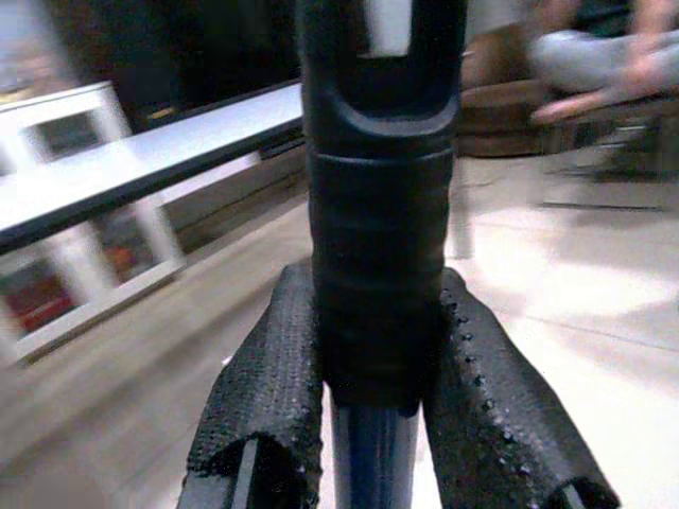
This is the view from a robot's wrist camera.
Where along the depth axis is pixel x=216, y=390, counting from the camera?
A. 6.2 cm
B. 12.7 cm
A. 6.2 cm

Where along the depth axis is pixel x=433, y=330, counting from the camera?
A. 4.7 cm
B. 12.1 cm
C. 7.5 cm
C. 7.5 cm

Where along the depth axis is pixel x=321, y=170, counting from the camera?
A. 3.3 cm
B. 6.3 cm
B. 6.3 cm

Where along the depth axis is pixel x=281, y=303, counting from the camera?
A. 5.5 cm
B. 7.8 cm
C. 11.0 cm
B. 7.8 cm

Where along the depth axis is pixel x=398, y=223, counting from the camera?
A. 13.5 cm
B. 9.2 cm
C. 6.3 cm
C. 6.3 cm

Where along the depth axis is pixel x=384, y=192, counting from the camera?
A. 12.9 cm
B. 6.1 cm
B. 6.1 cm

